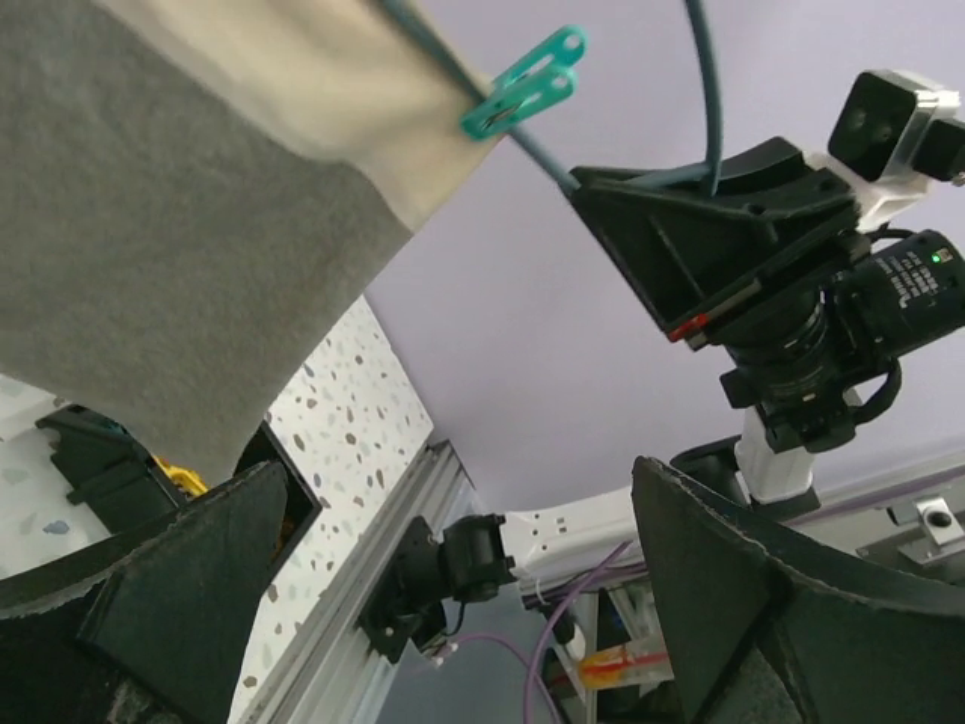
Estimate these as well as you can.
[request] Range to the blue clip? Reply in plain English.
[reply] Maybe 20.5 cm.
[request] How wide must the gripper open to fit around the blue clip? Reply in plain English.
[reply] Around 1.9 cm across.
